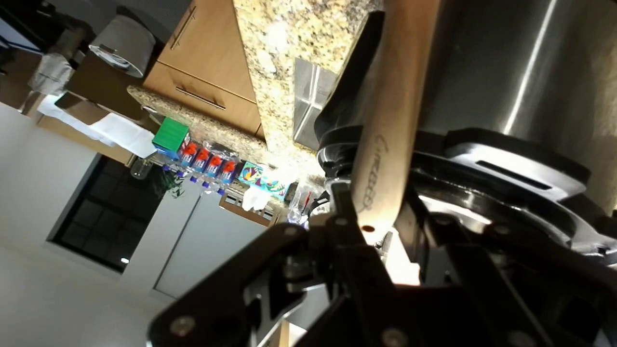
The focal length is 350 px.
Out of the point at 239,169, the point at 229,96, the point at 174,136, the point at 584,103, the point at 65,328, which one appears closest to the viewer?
the point at 584,103

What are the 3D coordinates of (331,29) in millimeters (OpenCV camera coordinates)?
(27, -188, 458)

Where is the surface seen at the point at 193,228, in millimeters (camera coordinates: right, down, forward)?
(-1668, 767, 5030)

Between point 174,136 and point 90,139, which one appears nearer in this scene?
point 174,136

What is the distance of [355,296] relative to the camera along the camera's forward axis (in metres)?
0.08

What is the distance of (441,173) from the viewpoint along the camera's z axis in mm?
228

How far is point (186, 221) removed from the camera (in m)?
5.00

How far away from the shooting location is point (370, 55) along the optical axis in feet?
0.95

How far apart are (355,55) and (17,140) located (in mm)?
5830

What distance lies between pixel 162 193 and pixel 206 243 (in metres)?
0.95

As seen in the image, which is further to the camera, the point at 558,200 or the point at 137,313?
the point at 137,313

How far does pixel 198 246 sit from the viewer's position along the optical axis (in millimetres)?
5004

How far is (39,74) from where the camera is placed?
3.37 m

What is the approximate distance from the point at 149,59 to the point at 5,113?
8.886 ft

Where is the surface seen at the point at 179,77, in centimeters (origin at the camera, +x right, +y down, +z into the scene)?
(-50.0, -36.7, 134.1)

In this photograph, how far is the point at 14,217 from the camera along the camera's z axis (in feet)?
15.17

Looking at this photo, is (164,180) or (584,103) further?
(164,180)

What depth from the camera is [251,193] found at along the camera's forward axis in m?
1.65

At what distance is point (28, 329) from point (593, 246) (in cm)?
558.0

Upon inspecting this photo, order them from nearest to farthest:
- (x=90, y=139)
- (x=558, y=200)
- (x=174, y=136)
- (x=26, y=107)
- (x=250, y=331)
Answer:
1. (x=250, y=331)
2. (x=558, y=200)
3. (x=174, y=136)
4. (x=26, y=107)
5. (x=90, y=139)

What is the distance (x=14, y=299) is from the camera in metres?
4.28

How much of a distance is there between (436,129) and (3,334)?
18.467 feet

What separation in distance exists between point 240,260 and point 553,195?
7.23 inches
